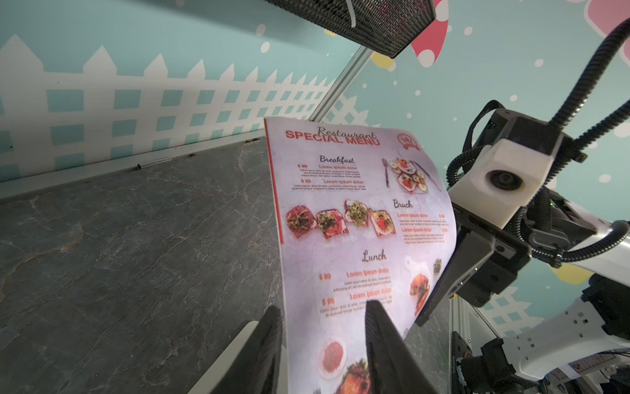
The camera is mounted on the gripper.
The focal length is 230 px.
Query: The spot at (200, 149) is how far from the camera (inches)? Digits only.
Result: 18.6
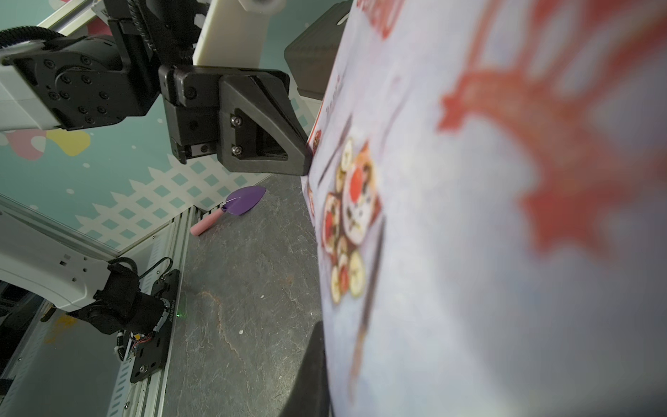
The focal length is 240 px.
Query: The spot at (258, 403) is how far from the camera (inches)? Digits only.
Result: 13.1
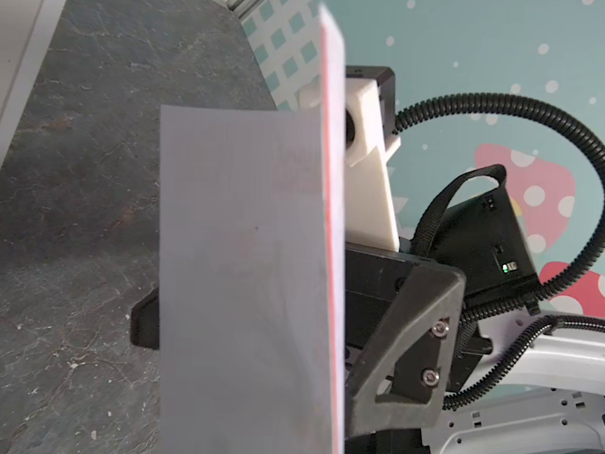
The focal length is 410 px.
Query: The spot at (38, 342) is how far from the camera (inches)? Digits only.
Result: 13.2
